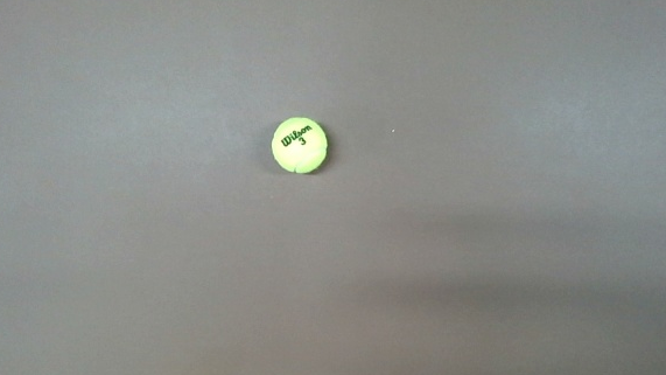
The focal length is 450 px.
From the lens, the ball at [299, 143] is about five hundred forty-two millimetres away.
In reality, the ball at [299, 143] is sixty-seven millimetres wide.
